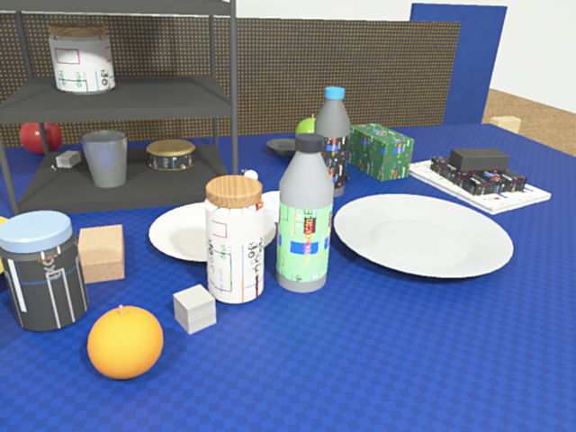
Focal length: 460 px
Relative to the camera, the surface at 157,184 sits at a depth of 76.1 cm.
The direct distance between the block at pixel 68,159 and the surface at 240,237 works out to 48.8 cm.
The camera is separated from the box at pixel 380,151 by 83.7 cm.
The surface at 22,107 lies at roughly 62.9 cm from the camera.
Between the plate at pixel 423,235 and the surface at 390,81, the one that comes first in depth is the plate at pixel 423,235.
